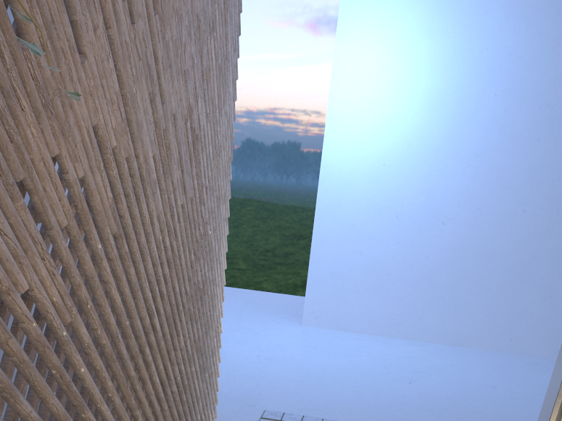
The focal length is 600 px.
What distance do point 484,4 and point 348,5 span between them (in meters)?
1.54

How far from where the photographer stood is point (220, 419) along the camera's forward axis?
4.76 m

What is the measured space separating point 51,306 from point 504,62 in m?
7.89

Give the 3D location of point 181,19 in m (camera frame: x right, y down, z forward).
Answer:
(-0.36, -0.63, 2.64)

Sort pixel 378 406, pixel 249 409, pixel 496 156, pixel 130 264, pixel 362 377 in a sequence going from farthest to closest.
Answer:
pixel 496 156 → pixel 362 377 → pixel 378 406 → pixel 249 409 → pixel 130 264

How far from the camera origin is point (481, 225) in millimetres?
8409

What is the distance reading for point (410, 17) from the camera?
28.0ft

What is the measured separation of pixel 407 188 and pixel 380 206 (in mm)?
389

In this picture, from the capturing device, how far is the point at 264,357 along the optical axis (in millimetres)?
6862

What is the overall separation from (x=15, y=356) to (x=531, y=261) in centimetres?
810

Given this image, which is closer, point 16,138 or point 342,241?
point 16,138

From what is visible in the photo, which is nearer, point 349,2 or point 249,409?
point 249,409

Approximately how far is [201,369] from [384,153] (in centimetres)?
558

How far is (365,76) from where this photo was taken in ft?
28.3

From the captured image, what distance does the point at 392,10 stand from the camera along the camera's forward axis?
8578 mm

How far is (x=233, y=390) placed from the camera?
5.54 meters

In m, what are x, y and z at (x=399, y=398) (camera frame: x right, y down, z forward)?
(1.20, 1.75, 5.80)

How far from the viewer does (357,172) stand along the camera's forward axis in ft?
28.4

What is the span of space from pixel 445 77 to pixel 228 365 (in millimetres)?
4437

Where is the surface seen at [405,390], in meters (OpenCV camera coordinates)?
(1.31, 1.75, 6.09)

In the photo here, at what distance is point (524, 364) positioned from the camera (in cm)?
781

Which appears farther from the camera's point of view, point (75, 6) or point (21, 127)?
point (75, 6)

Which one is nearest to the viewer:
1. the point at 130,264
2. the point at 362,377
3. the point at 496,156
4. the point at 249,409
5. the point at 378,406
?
the point at 130,264
